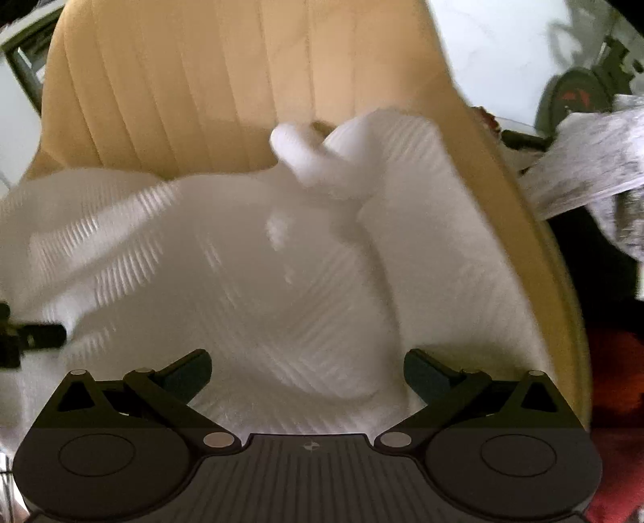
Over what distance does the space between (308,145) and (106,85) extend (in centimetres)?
25.6

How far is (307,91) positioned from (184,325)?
227 mm

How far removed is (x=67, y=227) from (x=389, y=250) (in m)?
0.27

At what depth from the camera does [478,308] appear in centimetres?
11.2

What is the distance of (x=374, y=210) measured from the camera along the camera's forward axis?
16.4 cm

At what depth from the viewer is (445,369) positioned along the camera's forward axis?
0.09 meters

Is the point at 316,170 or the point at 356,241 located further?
the point at 316,170

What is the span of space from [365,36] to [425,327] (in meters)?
0.23

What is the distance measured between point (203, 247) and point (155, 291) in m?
0.04

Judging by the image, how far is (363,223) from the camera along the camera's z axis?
174mm

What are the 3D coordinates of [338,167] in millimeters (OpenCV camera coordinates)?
(18, -78, 196)

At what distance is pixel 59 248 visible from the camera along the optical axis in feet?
0.62

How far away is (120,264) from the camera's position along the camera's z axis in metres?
0.17

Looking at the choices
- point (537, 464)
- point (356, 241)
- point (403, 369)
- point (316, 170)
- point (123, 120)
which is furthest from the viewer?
point (123, 120)

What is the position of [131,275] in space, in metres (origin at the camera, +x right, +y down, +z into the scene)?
(-0.118, -0.004, 0.171)

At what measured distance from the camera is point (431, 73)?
0.589ft

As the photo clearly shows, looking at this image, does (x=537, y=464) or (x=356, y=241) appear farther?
(x=356, y=241)

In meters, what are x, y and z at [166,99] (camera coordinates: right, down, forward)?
(-0.158, -0.196, 0.254)

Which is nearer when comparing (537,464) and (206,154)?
(537,464)

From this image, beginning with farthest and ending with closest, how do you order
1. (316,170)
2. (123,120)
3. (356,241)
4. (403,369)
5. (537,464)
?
1. (123,120)
2. (316,170)
3. (356,241)
4. (403,369)
5. (537,464)

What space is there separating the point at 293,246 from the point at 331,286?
1.45 inches

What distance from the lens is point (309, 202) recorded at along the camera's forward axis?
0.21 meters

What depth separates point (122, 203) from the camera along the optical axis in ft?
0.68
